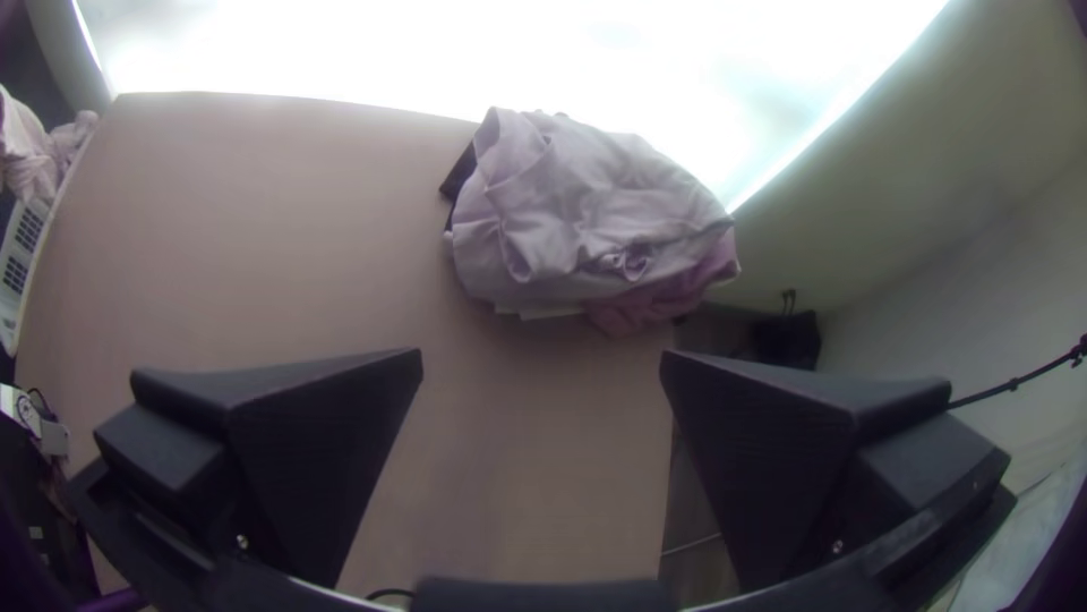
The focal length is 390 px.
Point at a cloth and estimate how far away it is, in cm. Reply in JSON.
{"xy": [587, 220], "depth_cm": 39.3}
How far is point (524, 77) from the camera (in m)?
0.61
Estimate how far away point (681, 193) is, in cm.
43.1
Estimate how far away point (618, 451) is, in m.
0.41
